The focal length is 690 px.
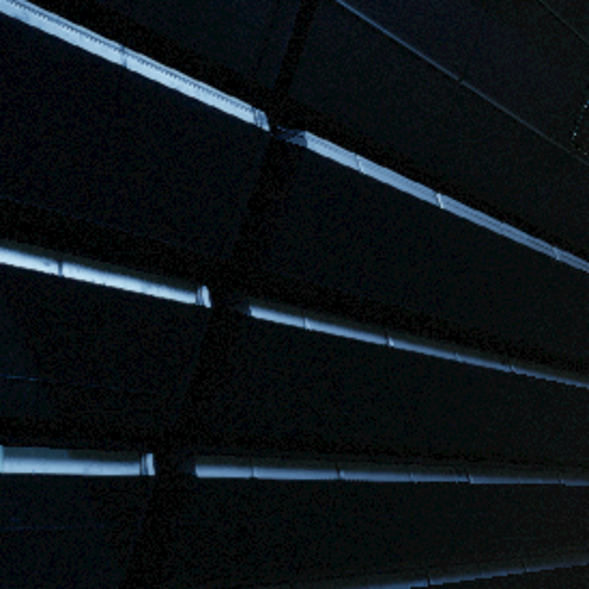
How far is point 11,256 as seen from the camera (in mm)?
2894

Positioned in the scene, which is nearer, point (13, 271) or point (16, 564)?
point (13, 271)

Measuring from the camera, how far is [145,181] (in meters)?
3.13

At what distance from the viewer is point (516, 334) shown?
17.5ft

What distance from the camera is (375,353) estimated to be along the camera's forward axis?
14.5ft

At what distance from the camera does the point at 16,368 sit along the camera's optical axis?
9.90ft

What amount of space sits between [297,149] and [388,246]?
918 mm

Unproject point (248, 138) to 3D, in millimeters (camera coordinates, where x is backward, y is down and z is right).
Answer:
(-3394, -770, -231)

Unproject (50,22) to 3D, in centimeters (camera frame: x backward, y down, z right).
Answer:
(-274, -109, -98)

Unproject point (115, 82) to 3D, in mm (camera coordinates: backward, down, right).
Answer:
(-2920, -903, -768)

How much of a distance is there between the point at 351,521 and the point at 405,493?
52 centimetres

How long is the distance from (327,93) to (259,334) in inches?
55.3

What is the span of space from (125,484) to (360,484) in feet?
5.87

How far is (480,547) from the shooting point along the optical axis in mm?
5945

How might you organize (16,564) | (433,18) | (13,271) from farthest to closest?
1. (433,18)
2. (16,564)
3. (13,271)

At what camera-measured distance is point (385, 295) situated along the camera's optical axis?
14.2 ft

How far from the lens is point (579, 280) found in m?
5.65

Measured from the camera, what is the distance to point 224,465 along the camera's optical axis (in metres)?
3.98

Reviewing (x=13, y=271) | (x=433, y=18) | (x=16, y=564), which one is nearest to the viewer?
(x=13, y=271)

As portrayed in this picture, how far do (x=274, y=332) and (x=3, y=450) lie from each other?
1508 mm

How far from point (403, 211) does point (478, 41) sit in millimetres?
1273
